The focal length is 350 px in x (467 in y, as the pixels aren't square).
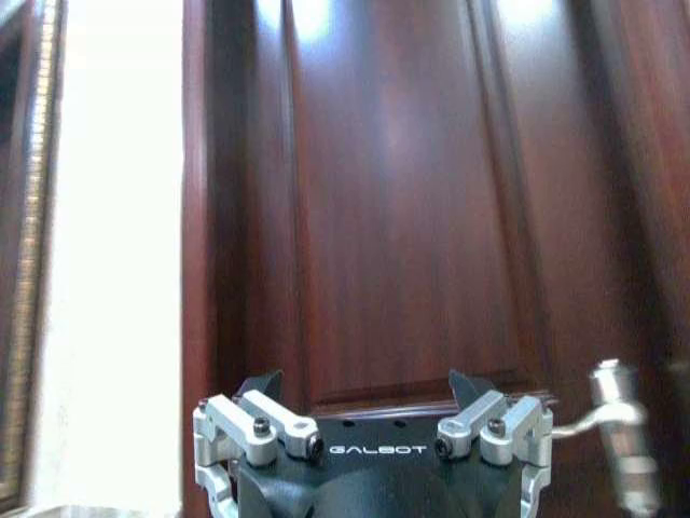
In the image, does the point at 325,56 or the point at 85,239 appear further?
the point at 85,239

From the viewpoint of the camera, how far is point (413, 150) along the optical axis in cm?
64.4

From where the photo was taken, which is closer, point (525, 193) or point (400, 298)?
point (525, 193)

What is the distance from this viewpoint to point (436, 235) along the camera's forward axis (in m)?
0.603

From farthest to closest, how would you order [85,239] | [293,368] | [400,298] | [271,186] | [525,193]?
[85,239]
[271,186]
[293,368]
[400,298]
[525,193]

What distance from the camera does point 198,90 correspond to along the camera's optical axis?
74.9cm

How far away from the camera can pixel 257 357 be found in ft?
2.388

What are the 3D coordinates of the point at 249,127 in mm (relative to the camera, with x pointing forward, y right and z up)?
(833, -241, 242)

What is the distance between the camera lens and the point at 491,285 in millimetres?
553

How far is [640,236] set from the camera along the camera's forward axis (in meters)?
0.438

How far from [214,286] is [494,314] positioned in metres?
0.514

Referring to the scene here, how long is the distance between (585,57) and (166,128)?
853 millimetres

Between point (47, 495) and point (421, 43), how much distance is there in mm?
1063

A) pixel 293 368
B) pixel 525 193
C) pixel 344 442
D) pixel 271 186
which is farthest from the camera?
pixel 271 186

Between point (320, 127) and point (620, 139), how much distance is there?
0.514 m

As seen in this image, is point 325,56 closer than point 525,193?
No

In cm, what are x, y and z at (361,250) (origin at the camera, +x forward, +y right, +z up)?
(66.2, 2.1, 1.7)

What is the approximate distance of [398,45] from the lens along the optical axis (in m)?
0.688

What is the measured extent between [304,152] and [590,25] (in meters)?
0.515

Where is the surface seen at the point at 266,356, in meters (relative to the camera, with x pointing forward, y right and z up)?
(0.718, -0.172, -0.144)

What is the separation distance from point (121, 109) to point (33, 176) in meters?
0.230

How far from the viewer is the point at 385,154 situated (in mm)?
669

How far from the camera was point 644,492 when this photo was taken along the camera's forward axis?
16.99 inches
